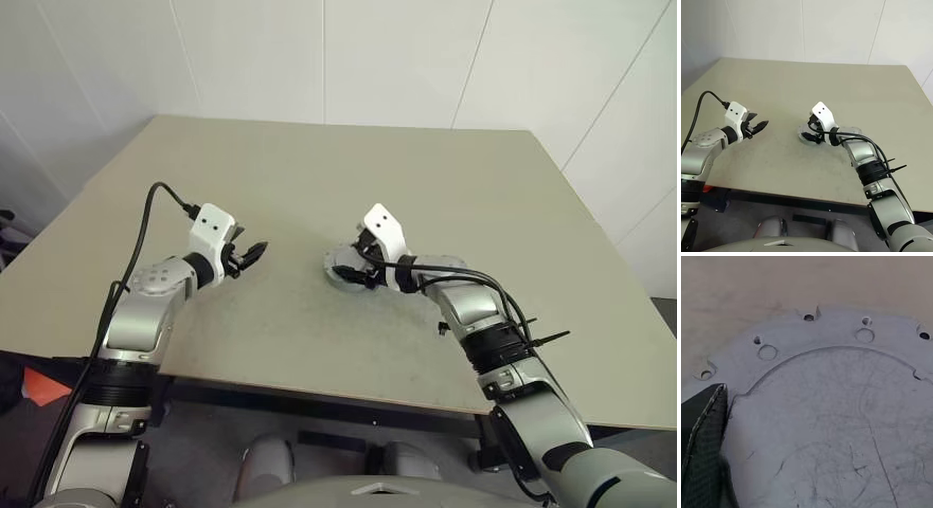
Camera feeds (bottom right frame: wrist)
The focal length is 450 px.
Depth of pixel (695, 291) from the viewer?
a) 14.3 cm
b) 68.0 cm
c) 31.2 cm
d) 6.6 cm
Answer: a) 14.3 cm
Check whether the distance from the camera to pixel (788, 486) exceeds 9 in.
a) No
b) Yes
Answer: a) No
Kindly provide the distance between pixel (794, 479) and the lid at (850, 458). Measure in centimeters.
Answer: 1.2 cm
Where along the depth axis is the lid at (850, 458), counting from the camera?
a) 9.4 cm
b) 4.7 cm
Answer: a) 9.4 cm
